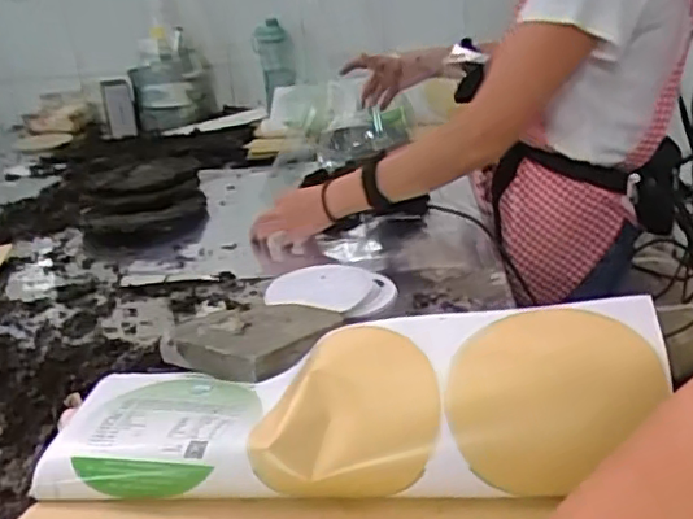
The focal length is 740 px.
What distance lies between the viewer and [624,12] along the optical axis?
0.811 m

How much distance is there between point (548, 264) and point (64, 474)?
69.3 centimetres

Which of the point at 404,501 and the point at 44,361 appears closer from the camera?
the point at 404,501

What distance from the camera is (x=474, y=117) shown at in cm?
87.5

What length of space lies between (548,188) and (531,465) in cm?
54.9

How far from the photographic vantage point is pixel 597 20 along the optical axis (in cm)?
81.6

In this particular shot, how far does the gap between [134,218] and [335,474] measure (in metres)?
0.740

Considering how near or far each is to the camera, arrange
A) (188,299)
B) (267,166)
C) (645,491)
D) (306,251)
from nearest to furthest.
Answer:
(645,491)
(188,299)
(306,251)
(267,166)

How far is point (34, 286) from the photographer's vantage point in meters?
1.031

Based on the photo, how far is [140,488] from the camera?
58.4 centimetres

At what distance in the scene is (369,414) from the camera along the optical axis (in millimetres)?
592

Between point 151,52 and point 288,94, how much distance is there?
17.51 inches

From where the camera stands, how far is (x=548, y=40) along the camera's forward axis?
2.873 ft

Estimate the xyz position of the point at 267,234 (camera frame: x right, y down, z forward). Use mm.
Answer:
(-115, -37, 1077)

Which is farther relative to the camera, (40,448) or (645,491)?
(40,448)

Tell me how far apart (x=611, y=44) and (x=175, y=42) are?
122.3 cm

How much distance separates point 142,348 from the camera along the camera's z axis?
83.4 cm

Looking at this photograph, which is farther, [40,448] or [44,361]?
[44,361]

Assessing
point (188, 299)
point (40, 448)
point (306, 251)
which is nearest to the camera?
point (40, 448)

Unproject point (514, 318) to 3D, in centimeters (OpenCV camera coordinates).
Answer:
(13.2, 4.6, 57.8)

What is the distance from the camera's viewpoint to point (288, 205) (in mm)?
1059

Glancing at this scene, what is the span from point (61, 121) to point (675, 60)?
1.571 metres

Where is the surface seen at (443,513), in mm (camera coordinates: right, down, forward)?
(72, 188, 546)
